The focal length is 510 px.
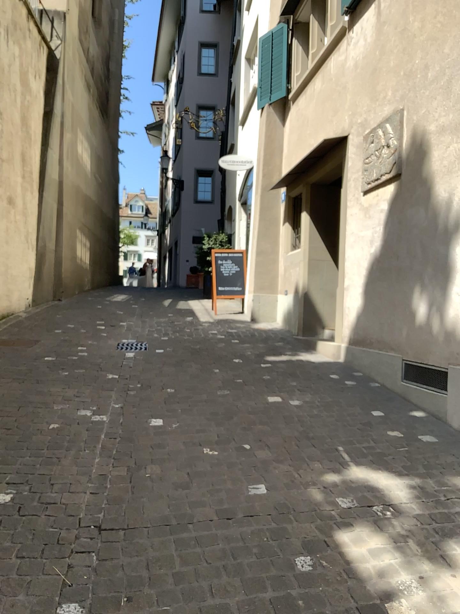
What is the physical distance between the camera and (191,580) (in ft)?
6.38

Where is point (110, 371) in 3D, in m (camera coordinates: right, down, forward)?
(-1.15, 0.63, 4.87)

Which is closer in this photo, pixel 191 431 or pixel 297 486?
pixel 297 486

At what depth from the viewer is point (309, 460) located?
3.06 meters

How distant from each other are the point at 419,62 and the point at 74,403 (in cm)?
393

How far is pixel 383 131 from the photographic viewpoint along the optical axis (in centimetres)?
480

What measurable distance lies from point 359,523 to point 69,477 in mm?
1504

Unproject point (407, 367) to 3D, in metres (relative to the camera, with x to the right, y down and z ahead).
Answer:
(1.50, 0.53, 4.38)

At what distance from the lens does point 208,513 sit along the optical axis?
2.44 metres

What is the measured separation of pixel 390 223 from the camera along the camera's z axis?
4691mm

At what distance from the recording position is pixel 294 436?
3.44 metres

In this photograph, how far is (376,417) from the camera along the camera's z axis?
3.81 metres

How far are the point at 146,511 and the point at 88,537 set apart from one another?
309 millimetres

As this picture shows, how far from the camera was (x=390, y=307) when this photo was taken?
468 centimetres

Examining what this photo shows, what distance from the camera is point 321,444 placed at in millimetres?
3320

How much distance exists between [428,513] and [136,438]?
1781 mm

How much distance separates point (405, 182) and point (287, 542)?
3.29 meters

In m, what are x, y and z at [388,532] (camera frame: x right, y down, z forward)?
(0.71, 1.02, 2.31)

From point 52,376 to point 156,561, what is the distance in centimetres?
285
